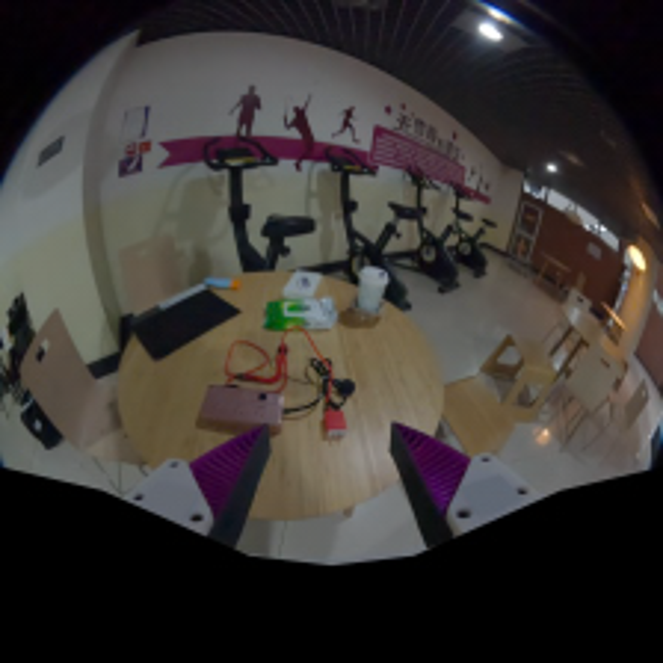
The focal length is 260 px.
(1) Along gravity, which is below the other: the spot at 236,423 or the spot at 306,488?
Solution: the spot at 306,488
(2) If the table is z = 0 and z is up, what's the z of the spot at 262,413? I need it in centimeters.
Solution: approximately 3.0 centimeters
